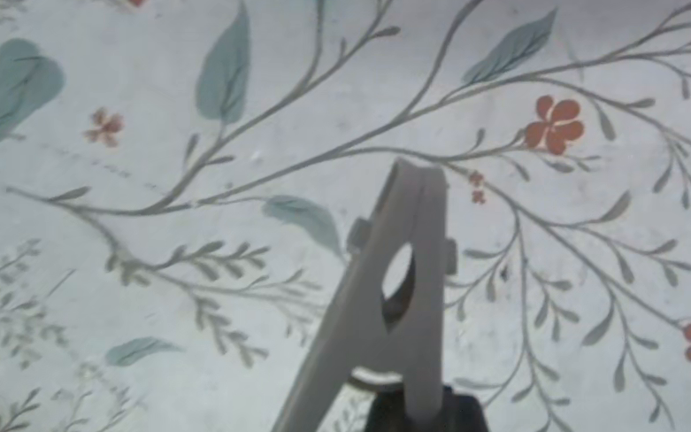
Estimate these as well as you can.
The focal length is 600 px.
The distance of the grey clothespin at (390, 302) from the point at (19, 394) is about 6.3 in.
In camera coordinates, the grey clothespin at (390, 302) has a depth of 3.8 in.
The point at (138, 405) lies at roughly 8.1 in from the camera.
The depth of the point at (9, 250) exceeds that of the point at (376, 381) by 2.8 in.
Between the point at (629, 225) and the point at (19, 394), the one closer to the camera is the point at (629, 225).
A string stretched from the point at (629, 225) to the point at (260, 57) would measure 4.4 in.
